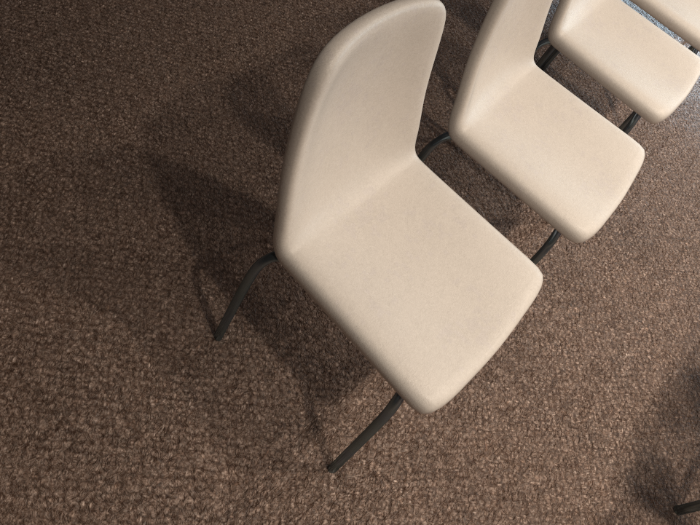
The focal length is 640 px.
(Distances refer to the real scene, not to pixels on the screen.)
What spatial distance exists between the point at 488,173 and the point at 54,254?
1.37m

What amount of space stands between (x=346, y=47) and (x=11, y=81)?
1.28m

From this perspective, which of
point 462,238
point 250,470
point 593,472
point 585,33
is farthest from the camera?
point 585,33

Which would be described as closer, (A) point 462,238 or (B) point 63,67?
(A) point 462,238

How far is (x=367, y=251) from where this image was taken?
4.34ft

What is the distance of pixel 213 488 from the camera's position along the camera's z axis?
1.47 metres

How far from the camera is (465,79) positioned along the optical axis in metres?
1.45

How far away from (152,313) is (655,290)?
5.23 feet

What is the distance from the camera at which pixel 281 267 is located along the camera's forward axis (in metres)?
1.77

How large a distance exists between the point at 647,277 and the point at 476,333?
1144 mm

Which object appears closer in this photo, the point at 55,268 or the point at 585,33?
the point at 55,268

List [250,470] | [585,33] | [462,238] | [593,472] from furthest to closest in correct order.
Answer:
1. [585,33]
2. [593,472]
3. [250,470]
4. [462,238]

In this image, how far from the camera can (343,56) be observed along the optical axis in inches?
37.9

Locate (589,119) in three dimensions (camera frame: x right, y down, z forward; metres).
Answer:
(0.67, -0.39, 1.73)

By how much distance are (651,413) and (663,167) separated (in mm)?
1052

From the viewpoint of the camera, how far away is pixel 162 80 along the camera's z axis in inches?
76.7

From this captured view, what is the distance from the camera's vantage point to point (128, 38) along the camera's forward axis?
198cm

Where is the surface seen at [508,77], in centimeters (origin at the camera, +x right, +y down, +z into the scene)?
(44, -51, 171)

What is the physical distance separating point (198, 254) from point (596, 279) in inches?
49.7

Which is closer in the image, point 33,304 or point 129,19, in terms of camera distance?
point 33,304

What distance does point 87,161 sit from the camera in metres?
1.74

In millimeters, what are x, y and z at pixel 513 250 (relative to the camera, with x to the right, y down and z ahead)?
(362, -28, 1419)

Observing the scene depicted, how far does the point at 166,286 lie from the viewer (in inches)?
64.8
